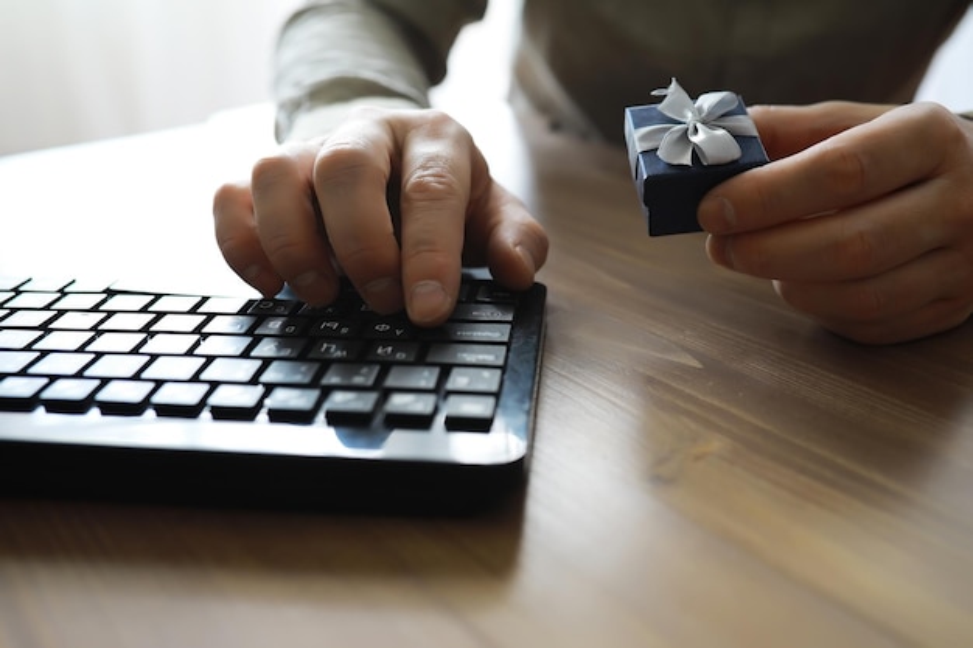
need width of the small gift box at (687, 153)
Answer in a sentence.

I'd estimate 2.2 in.

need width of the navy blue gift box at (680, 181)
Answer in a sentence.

I'd estimate 1.8 in.

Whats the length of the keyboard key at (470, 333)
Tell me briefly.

Looks like 1.1 in.

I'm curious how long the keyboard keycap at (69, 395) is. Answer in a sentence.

It measures roughly 0.7 in.

